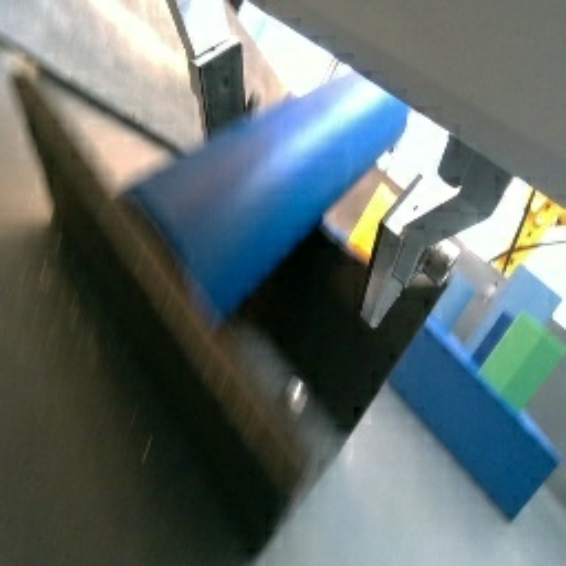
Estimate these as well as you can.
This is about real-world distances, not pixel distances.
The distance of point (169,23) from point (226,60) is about 26.3 cm.
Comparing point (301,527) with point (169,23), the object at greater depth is point (169,23).
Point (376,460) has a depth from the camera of 17.5 cm.
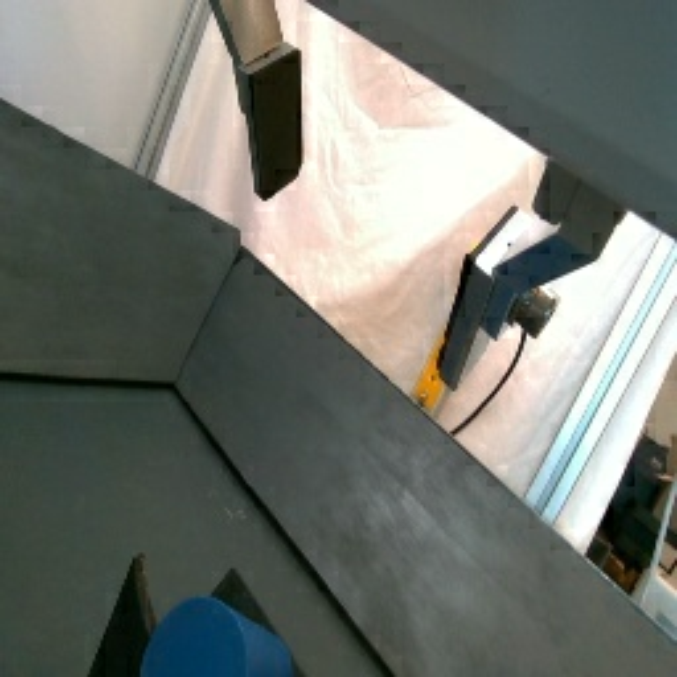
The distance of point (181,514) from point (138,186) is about 32.6 cm.
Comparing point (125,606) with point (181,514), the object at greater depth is point (181,514).
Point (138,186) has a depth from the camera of 53.0 cm.
